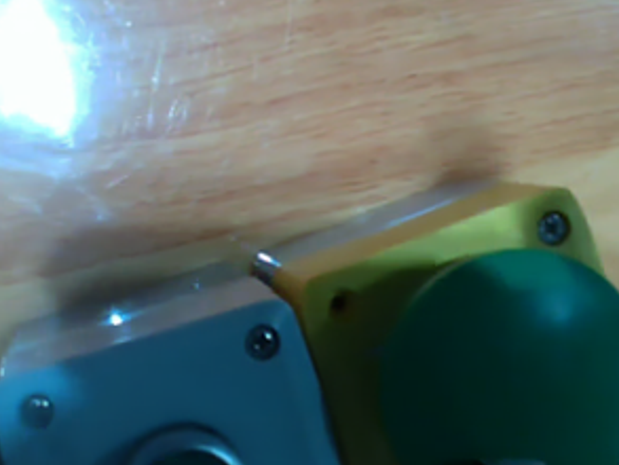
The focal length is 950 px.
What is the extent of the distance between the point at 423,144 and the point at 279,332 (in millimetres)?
104

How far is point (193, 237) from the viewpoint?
28.1 centimetres

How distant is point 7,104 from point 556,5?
166mm

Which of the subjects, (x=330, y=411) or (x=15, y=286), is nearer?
(x=330, y=411)

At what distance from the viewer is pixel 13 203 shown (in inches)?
10.50

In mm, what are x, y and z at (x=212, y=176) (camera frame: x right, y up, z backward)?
(-28, 17, -281)

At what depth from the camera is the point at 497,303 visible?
211 mm

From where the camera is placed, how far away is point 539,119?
1.001 ft

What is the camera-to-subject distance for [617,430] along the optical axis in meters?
0.220

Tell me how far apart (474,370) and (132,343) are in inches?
2.92

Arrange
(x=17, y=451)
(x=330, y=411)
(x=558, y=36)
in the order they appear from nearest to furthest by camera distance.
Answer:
(x=17, y=451)
(x=330, y=411)
(x=558, y=36)

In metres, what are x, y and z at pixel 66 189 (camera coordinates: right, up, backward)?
(-0.070, 0.013, -0.270)

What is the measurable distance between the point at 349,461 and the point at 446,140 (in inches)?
4.43

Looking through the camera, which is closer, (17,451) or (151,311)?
(17,451)

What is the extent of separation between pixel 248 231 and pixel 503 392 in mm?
100

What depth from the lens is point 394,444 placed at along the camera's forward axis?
211 millimetres

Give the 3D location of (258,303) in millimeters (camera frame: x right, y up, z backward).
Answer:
(-11, -16, -213)

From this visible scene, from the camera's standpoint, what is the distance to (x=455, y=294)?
210mm

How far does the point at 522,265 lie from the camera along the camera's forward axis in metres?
0.212

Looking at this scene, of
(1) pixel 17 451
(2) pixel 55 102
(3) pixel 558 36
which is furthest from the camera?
(3) pixel 558 36

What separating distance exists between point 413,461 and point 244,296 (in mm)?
53

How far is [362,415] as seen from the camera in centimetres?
22.6
